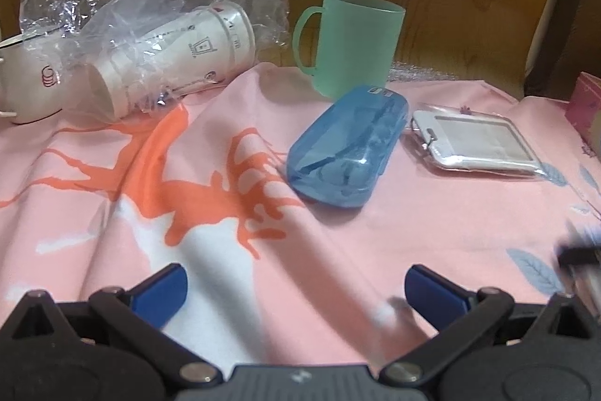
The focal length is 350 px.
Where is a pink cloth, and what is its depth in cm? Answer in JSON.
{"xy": [54, 204], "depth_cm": 16.8}
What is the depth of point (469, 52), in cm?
40.6
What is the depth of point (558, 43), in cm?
38.0
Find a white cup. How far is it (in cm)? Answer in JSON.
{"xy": [202, 48], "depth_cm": 28.6}
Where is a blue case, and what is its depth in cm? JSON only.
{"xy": [337, 162], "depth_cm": 19.3}
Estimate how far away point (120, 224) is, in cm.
15.9
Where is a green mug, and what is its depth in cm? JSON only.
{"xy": [360, 27], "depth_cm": 28.4}
